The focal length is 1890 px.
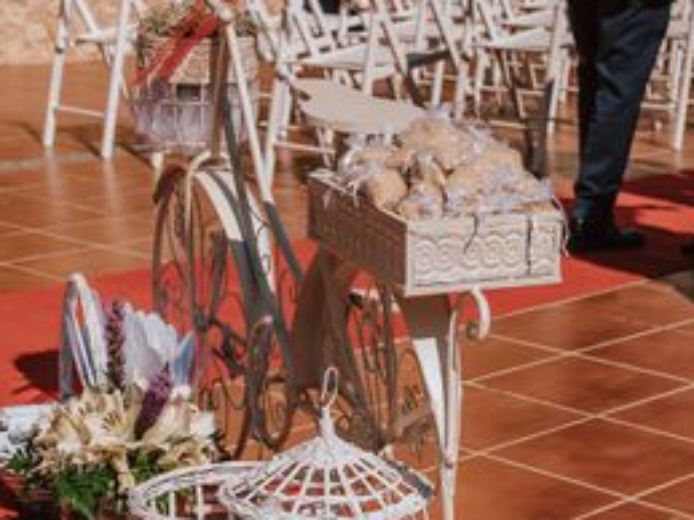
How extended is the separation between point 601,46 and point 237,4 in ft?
8.63

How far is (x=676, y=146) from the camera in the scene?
8.39m

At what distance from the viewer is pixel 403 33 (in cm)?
915

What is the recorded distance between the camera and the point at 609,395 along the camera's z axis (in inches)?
177

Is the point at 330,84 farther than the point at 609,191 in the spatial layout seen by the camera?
No

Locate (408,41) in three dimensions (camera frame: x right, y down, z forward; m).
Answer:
(0.30, -1.06, 9.15)

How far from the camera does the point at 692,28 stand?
851 centimetres

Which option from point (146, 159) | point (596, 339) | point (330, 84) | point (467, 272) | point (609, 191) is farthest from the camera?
point (146, 159)

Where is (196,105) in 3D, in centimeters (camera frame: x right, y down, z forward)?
(-30, -31, 377)

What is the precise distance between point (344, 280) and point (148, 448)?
1.43 feet

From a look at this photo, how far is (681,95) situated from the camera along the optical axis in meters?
8.47

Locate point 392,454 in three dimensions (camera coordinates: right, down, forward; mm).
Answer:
(76, 323, 3143)

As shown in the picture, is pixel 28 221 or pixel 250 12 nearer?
pixel 250 12

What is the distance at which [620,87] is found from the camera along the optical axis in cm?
601

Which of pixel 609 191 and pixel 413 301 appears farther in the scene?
pixel 609 191

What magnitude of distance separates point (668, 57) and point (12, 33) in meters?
4.29

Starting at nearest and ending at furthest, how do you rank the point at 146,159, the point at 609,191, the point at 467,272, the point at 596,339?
the point at 467,272 → the point at 596,339 → the point at 609,191 → the point at 146,159

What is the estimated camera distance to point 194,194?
3.79 m

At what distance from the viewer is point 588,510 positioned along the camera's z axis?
12.1ft

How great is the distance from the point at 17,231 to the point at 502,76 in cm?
283

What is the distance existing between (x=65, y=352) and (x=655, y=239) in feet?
10.2

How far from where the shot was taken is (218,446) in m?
3.51

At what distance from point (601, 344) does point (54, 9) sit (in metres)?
7.64
